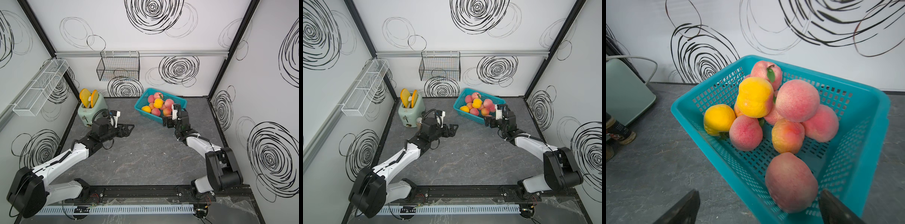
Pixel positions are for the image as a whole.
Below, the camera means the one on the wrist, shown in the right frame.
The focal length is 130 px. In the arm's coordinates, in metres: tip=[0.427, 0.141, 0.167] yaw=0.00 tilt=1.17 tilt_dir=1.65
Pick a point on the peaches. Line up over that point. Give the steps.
Peaches: at (797, 101)
Spot straight below the gripper: (773, 202)
Error right in the image ~ 0.051 m
Error up in the image ~ 0.117 m
Image right, in the arm's axes = (cos(yaw), sin(yaw)) = (cos(0.00), sin(0.00)) = (1.000, 0.000)
Image up, in the arm's axes = (-sin(yaw), cos(yaw)) = (0.000, 1.000)
Move = error right * image right + error up * image up = 0.051 * (1.000, 0.000) + 0.117 * (0.000, 1.000) = (0.051, 0.117) m
New position = tip + move = (0.427, 0.141) + (0.051, 0.117) = (0.478, 0.258) m
Length of the move = sqrt(0.051**2 + 0.117**2) = 0.128 m
Already lined up (within 0.02 m)? 0.128 >= 0.02, so no
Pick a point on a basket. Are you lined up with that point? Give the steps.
Basket: at (871, 120)
Spot straight below the gripper: (773, 202)
Error right in the image ~ 0.158 m
Error up in the image ~ 0.093 m
Image right, in the arm's axes = (cos(yaw), sin(yaw)) = (cos(0.00), sin(0.00)) = (1.000, 0.000)
Image up, in the arm's axes = (-sin(yaw), cos(yaw)) = (0.000, 1.000)
Move = error right * image right + error up * image up = 0.158 * (1.000, 0.000) + 0.093 * (0.000, 1.000) = (0.158, 0.093) m
New position = tip + move = (0.427, 0.141) + (0.158, 0.093) = (0.585, 0.234) m
Length of the move = sqrt(0.158**2 + 0.093**2) = 0.183 m
Lined up (within 0.02 m)? 0.183 >= 0.02, so no
